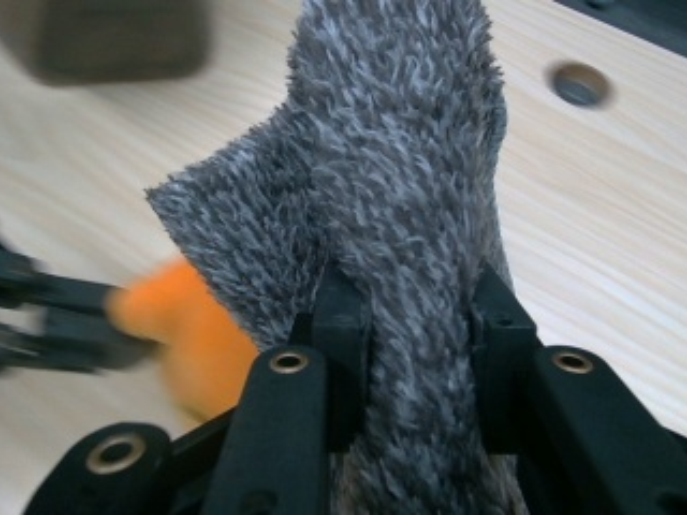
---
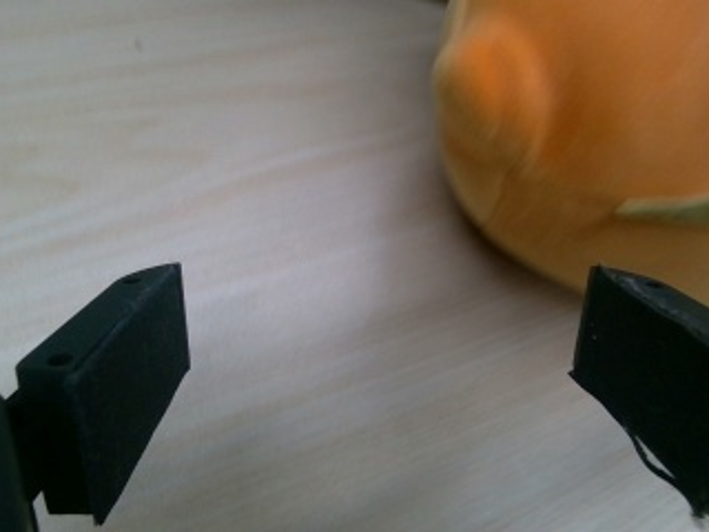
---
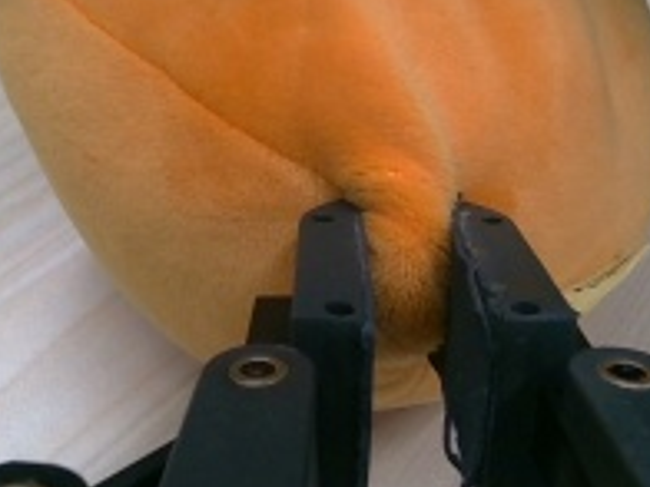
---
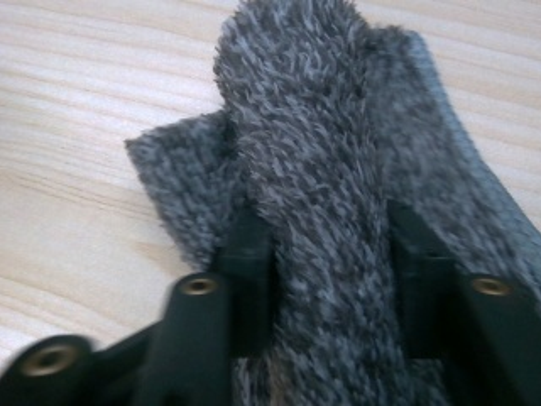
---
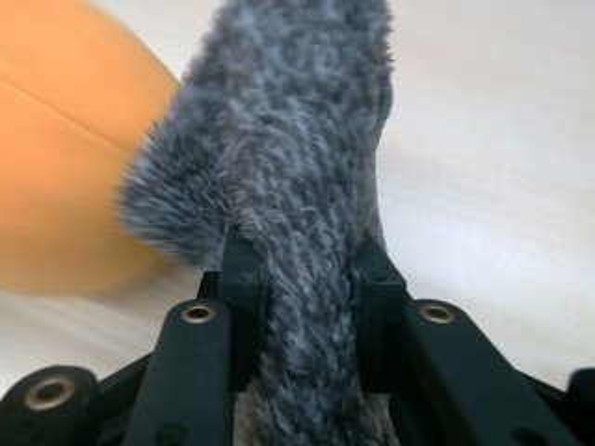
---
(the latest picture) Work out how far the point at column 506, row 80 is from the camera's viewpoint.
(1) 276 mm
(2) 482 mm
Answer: 1
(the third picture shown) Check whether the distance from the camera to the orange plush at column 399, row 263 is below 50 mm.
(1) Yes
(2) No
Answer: 2
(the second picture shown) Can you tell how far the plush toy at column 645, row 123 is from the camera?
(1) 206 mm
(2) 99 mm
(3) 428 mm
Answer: 2
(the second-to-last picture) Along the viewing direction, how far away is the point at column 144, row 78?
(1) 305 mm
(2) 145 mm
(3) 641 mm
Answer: 2
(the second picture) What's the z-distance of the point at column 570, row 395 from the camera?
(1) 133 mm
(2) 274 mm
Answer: 1
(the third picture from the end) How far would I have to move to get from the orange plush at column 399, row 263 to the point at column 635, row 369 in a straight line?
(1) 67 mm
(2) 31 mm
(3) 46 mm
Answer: 2
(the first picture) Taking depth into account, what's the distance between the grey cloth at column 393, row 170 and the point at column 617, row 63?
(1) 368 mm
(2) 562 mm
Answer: 1
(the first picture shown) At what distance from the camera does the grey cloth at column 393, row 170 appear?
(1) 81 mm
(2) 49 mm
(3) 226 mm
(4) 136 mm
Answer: 1
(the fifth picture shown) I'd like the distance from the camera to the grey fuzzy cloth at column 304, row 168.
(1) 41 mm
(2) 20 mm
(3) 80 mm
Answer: 3
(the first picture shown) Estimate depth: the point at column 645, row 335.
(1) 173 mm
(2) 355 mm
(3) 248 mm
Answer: 3
